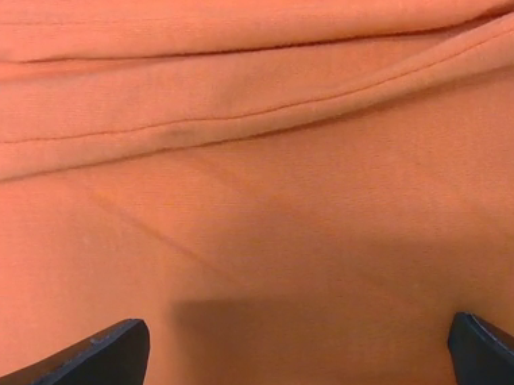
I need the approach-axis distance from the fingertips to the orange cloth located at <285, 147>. Approximately 3.8 centimetres.
